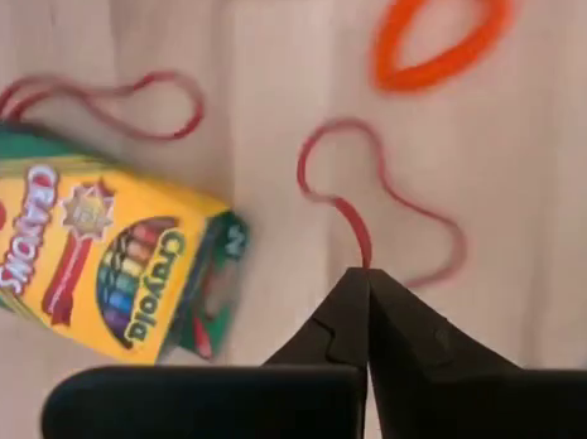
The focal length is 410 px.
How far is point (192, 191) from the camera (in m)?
0.177
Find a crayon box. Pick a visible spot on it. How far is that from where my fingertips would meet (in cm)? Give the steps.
Where the fingertips would meet: pixel (371, 284), depth: about 10.9 cm
Crayon box: pixel (90, 245), depth: about 15.7 cm
Forward = object depth - fingertip depth = 15.7 - 10.9 = 4.8 cm
Right of the fingertips: about -10.4 cm
Down from the fingertips: about -0.7 cm
Straight-line distance = sqrt(forward^2 + right^2 + down^2) = sqrt(4.8^2 + (-10.4)^2 + (-0.7)^2) = 11.5 cm
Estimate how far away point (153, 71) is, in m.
0.171
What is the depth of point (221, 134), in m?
0.173
